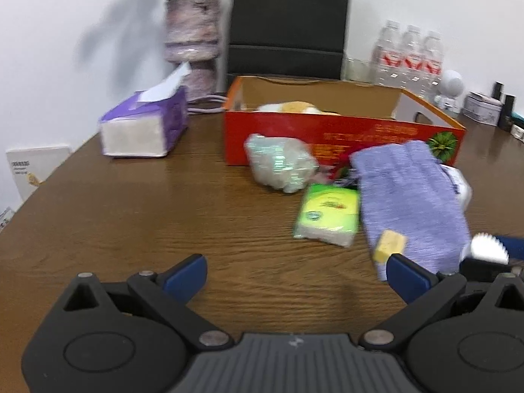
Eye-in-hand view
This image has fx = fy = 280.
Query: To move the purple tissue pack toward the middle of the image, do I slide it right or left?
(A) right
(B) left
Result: A
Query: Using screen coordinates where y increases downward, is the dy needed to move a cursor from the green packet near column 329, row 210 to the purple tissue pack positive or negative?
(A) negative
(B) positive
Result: A
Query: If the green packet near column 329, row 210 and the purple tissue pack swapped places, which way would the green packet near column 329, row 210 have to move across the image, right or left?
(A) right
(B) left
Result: B
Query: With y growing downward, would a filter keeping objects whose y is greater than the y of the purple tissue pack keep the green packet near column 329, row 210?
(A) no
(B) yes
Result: B
